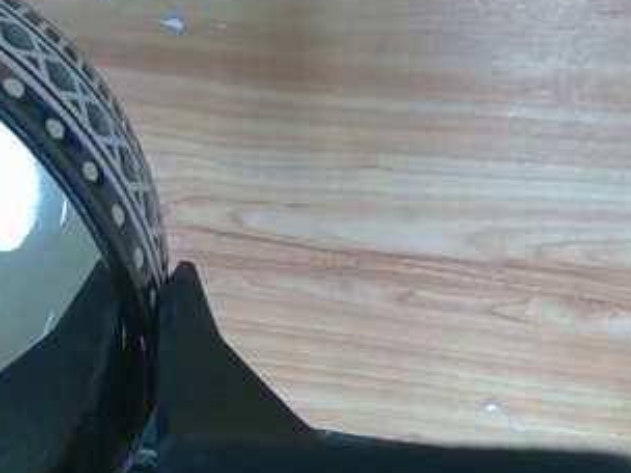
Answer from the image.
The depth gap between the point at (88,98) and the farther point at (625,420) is 18.7 cm.
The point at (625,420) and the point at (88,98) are 24.2 cm apart.
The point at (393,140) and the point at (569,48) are 5.8 cm apart.
